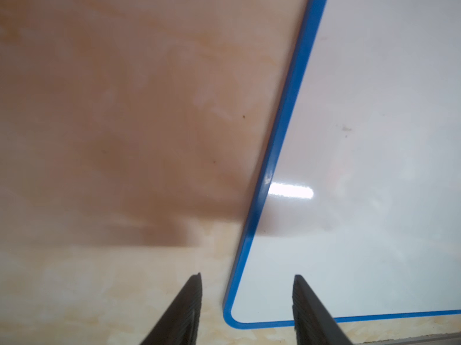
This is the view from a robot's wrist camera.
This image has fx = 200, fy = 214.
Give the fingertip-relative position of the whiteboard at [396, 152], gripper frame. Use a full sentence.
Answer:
Using the gripper's own axes, the move from the fingertips to the whiteboard at [396, 152] is 7.9 cm right, 4.9 cm up and 3.6 cm forward.
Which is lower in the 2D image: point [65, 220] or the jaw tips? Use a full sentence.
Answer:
In the 2D image, the jaw tips appear lower than point [65, 220].
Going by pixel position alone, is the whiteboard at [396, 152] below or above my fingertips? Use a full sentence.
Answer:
In the shot, the whiteboard at [396, 152] is above the fingertips.
